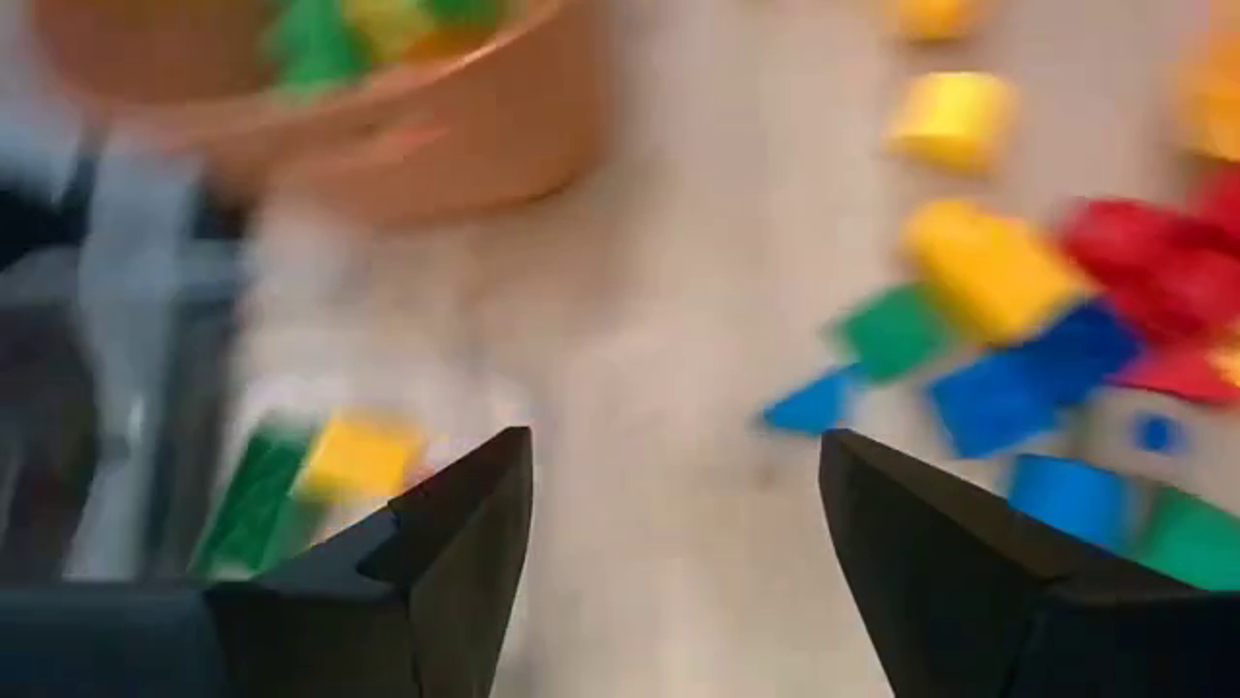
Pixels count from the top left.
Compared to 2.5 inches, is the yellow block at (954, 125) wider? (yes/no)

no

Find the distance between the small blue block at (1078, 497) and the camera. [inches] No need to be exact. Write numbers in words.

eight inches

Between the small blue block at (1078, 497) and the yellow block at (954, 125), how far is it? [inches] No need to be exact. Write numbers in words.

six inches

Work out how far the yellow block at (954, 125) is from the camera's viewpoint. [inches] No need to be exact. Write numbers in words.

ten inches

